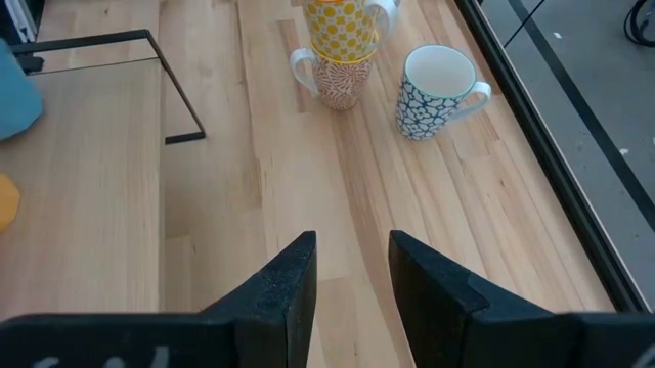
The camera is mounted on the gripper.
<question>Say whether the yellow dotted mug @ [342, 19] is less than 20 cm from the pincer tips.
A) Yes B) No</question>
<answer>B)</answer>
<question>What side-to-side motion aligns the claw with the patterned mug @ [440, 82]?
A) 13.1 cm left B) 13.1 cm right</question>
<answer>B)</answer>
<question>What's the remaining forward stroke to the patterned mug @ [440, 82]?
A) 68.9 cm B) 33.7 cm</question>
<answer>B)</answer>
